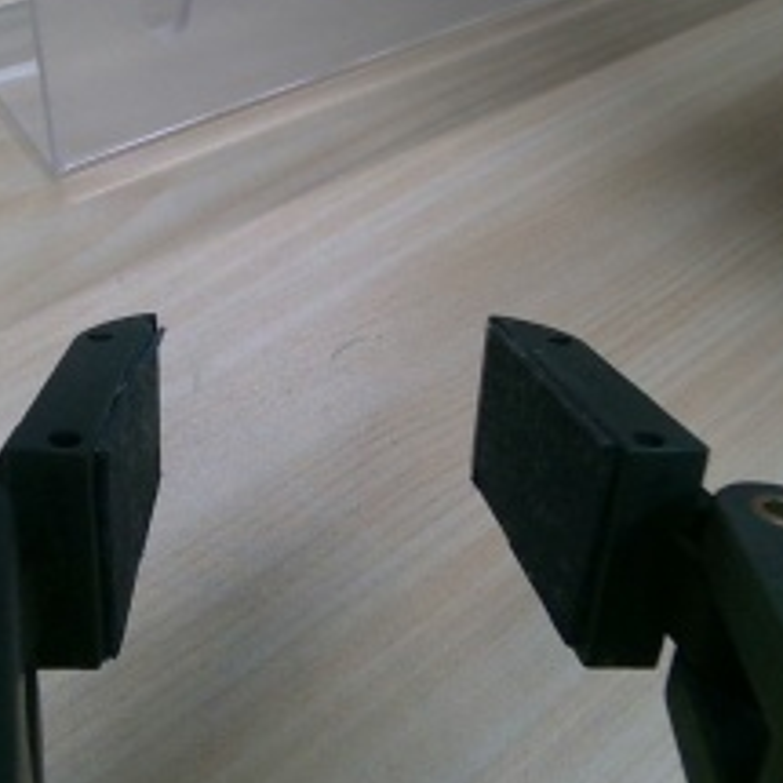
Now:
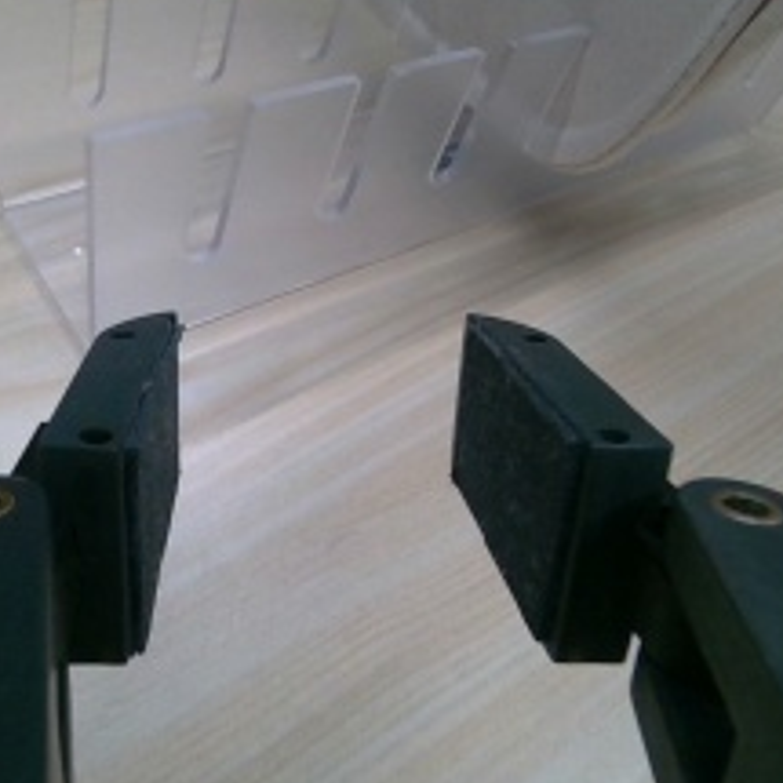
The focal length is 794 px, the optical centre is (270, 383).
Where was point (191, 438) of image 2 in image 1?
[173, 248]
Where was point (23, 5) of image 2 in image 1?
out of view
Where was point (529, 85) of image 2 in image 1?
out of view
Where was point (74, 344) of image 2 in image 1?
[35, 159]
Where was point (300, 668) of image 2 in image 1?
[309, 479]
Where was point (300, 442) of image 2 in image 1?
[296, 249]
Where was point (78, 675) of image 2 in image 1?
hidden
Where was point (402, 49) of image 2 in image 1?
out of view
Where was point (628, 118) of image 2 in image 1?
out of view
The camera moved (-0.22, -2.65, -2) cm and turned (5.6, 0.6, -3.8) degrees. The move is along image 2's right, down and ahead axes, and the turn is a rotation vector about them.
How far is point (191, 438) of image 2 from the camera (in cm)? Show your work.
Match in image 1: (173, 248)
Lens distortion: small
With the camera's turn undone = (173, 248) rotated by (-5.6, -0.6, 3.8) degrees = (172, 320)
Disparity in y = 320 − 438 = -118 px
Pixels from centre = 320 − 383 = -63 px
Depth = (focal length × move down − pixels from centre × move ahead) ÷ disparity = (794 × (-2.65) − (-63) × (-2)) ÷ (-118) = (-2104.1 − 126) ÷ (-118) = -2230.1 ÷ (-118) = 18.9 cm
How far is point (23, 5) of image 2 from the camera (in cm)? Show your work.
Match in image 1: out of view, so can't triangulate
Depth ≈ 18.9 cm
